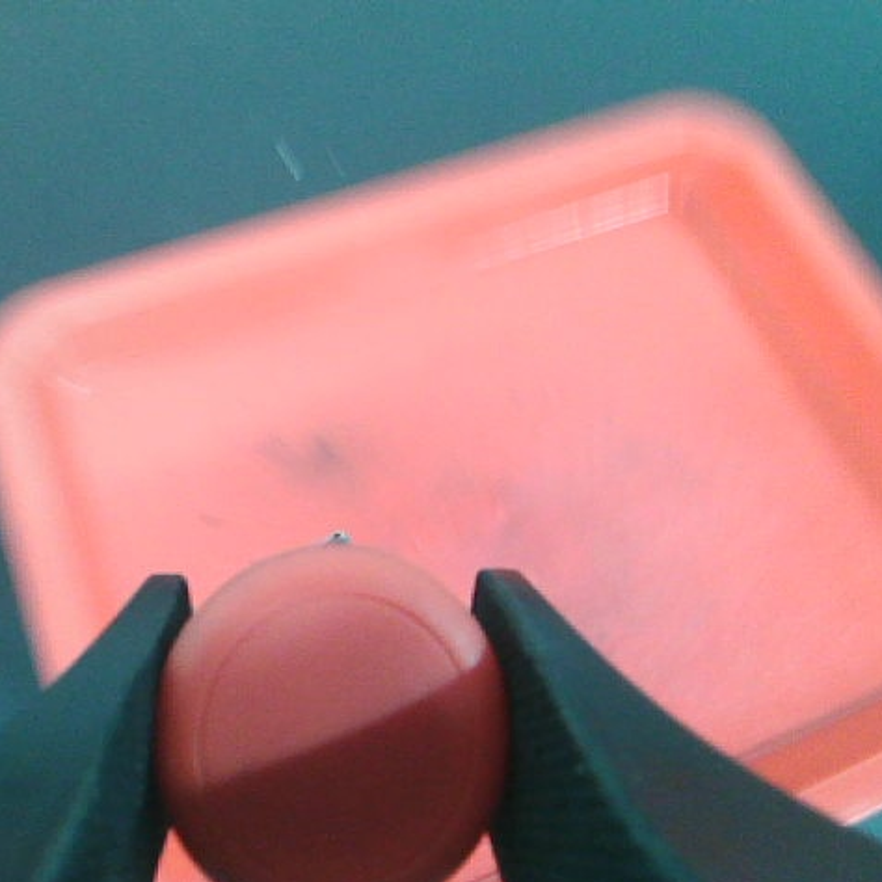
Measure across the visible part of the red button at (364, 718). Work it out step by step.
Physical size ≈ 3.4 cm
Edges: (159, 718), (505, 718)
Apparent size = 505 − 159 = 346 px
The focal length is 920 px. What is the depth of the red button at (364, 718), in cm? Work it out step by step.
Distance from the camera = focal length × physical size / apparent size = 920 × 3.4 / 346 = 9.0 cm
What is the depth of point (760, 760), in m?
0.30
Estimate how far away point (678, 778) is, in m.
0.07
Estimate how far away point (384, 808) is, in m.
0.08
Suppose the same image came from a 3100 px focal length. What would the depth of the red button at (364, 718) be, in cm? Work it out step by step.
Distance from the camera = focal length × physical size / apparent size = 3100 × 3.4 / 346 = 30.5 cm
